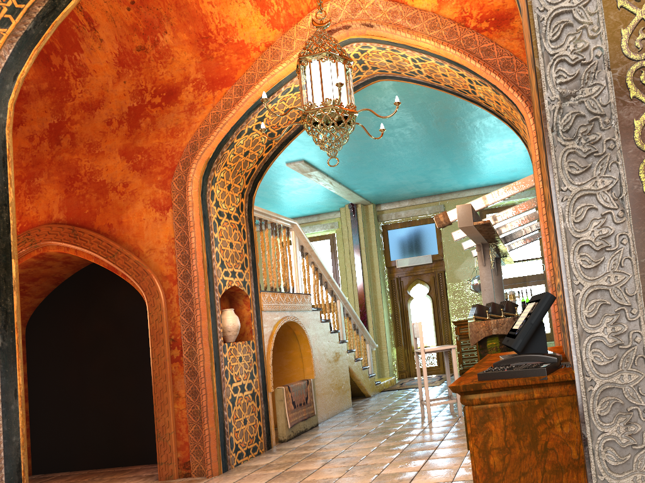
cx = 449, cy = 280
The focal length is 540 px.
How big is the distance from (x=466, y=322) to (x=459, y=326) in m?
0.18

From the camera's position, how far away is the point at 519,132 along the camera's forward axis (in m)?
6.13

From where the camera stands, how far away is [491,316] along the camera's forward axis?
6665 mm

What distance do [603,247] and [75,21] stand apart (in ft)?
21.5

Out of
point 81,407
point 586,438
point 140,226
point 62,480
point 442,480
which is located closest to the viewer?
point 586,438

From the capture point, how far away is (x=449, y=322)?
13238 mm

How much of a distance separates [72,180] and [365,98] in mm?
3586

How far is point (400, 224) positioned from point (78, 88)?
8.11 m

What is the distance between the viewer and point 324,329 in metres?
8.68

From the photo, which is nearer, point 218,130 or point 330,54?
point 330,54

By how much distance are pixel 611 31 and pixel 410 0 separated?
4.07m

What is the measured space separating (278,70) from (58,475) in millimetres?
5583

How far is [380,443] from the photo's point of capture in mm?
6127

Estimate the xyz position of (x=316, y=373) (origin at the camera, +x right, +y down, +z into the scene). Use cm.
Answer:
(-204, 143, 820)

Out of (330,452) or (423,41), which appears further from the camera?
(330,452)

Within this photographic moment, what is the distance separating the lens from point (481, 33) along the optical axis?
5.35 m

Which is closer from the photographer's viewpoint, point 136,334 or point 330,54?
point 330,54

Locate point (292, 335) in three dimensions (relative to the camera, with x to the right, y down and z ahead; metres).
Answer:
(-2.36, 0.83, 8.01)

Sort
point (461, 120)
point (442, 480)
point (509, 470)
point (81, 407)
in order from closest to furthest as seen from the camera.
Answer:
point (509, 470) < point (442, 480) < point (81, 407) < point (461, 120)

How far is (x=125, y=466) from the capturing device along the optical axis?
6635 millimetres

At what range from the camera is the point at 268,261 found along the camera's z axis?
7371 mm

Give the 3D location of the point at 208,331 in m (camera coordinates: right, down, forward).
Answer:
(-2.57, 0.55, 5.67)

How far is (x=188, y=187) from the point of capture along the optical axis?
18.7 ft
